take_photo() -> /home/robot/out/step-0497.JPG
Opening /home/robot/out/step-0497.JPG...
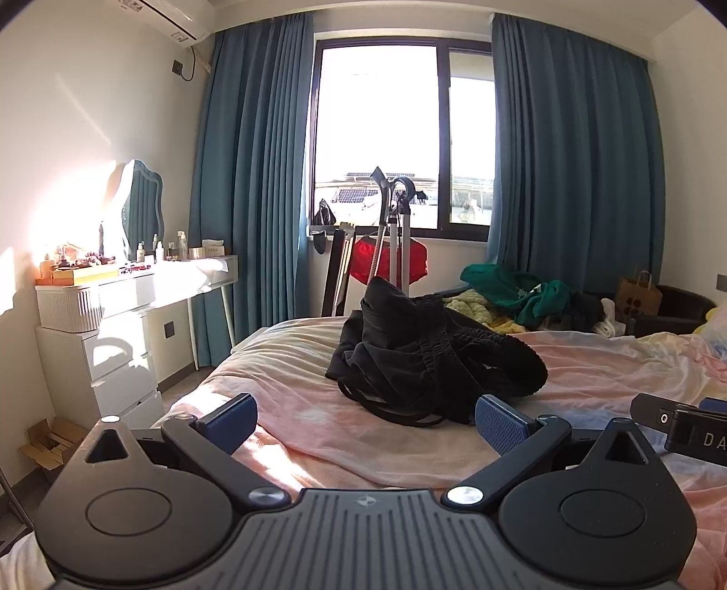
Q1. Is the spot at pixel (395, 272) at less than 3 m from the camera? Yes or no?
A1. Yes

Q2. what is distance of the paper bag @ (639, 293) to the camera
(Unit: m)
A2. 1.52

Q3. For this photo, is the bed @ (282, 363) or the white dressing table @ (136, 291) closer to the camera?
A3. bed

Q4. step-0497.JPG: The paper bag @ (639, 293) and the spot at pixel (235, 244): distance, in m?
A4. 2.49

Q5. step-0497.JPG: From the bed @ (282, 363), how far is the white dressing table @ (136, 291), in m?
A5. 0.89

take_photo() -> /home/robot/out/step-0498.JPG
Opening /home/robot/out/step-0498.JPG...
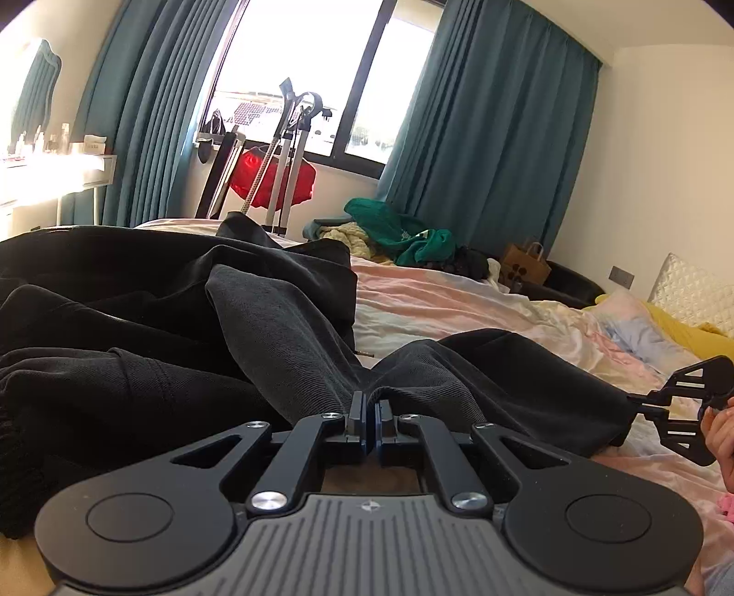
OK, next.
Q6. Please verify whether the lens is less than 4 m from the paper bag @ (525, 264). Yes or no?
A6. Yes

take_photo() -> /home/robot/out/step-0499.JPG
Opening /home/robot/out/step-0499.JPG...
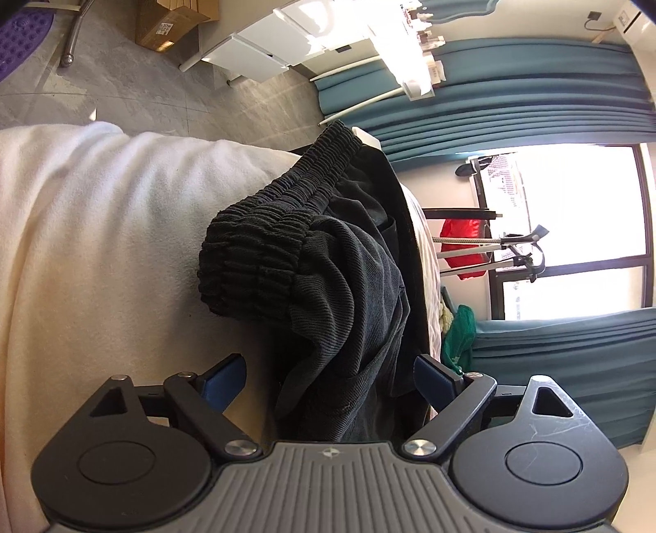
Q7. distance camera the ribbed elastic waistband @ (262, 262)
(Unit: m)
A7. 0.14

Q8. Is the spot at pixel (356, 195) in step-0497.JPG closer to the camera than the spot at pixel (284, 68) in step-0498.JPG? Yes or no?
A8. No

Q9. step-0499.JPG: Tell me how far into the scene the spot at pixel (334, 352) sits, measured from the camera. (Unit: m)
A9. 0.15

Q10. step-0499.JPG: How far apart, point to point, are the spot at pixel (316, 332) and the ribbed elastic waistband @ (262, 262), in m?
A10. 0.04

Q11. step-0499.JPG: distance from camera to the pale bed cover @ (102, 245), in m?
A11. 0.12

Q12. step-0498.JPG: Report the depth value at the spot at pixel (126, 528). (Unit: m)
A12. 0.04

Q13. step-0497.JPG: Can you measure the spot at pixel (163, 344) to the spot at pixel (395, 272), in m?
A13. 1.44

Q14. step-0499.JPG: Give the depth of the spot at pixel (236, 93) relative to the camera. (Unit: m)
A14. 1.12

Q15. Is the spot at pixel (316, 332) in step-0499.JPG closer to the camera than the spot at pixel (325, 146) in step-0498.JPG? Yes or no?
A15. Yes

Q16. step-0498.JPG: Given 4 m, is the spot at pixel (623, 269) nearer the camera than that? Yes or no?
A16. Yes

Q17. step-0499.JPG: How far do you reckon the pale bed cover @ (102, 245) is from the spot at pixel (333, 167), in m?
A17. 0.28

